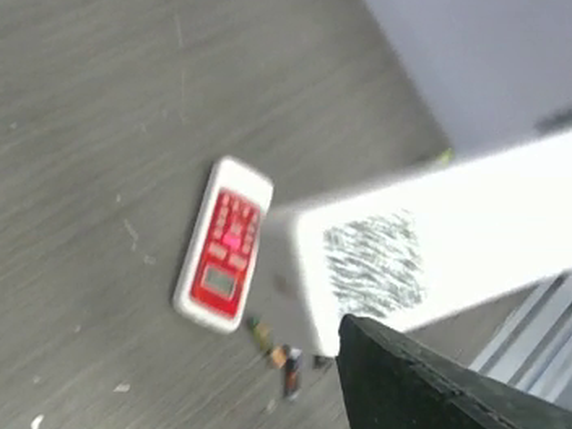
Looking through the camera, the surface at (229, 184) is about 555 mm away.
For the surface at (148, 322) versus the surface at (342, 255), closer to the camera is the surface at (342, 255).
The surface at (132, 72) has a depth from the camera of 549 mm.
The surface at (511, 12) has a depth from the camera of 705 mm.
